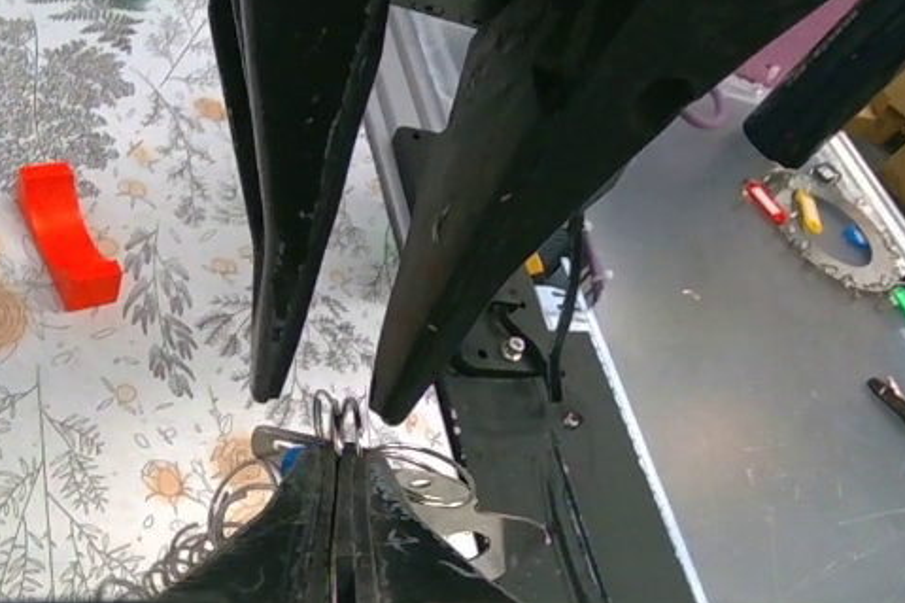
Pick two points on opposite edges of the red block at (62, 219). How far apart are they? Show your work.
Real size ≈ 7.9 cm
Endpoints: (38, 164), (100, 304)
Size in the image = sqrt((100 - 38)^2 + (304 - 164)^2) = 153 px
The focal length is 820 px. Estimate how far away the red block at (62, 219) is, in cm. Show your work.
Depth = focal length * real size / size in the image = 820 * 7.9 / 153 = 42.3 cm
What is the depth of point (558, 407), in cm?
47.6
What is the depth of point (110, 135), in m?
0.472
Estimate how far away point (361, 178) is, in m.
0.531
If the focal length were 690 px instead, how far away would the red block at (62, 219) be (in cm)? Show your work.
Depth = focal length * real size / size in the image = 690 * 7.9 / 153 = 35.6 cm
